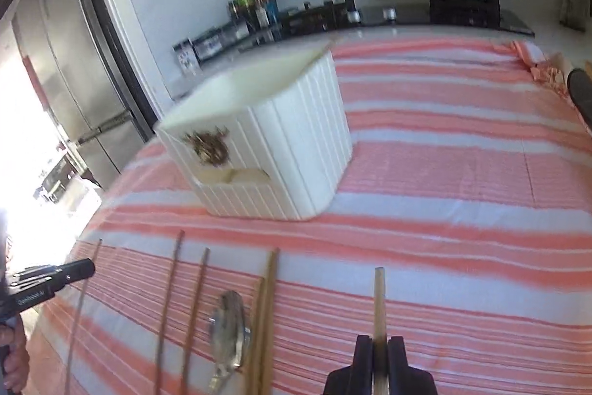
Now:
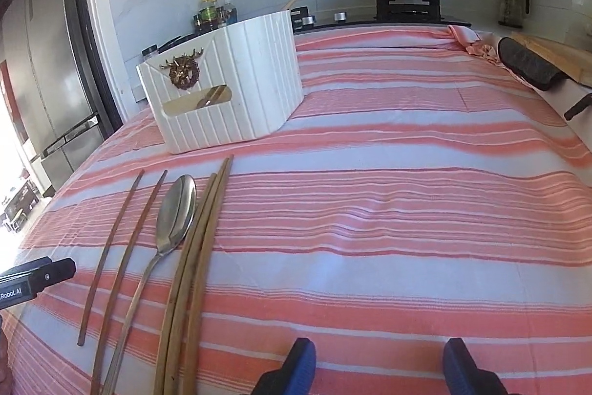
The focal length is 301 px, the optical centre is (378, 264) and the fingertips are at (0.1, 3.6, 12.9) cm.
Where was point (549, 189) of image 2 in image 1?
out of view
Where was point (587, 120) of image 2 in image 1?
out of view
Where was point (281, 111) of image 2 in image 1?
[328, 185]
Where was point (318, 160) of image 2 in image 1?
[370, 279]
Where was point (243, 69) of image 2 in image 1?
[281, 157]
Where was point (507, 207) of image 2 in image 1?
[552, 372]
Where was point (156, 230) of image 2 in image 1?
[211, 340]
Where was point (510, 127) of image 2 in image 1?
[575, 244]
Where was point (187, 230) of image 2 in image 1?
[243, 350]
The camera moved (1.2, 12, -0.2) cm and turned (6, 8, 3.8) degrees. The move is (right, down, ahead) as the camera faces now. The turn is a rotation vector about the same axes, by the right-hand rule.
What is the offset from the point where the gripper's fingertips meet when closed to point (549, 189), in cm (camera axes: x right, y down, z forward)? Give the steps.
Match in image 1: out of view, so can't triangulate
Depth ≈ 18.3 cm
Right of the camera ≈ 12.1 cm
Down from the camera ≈ -5.3 cm
From the fingertips = (right, down, depth) - fingertips = (12.1, -5.3, 18.3) - (0.1, 3.6, 12.9) = (12.0, -8.9, 5.4) cm
Between the fingers? no
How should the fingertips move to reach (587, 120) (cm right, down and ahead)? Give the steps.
Match in image 1: out of view, so can't triangulate
Depth ≈ 19.8 cm
Right of the camera ≈ 18.8 cm
Down from the camera ≈ -13.0 cm
From the fingertips = (right, down, depth) - fingertips = (18.8, -13.0, 19.8) - (0.1, 3.6, 12.9) = (18.7, -16.6, 6.9) cm
Between the fingers? no
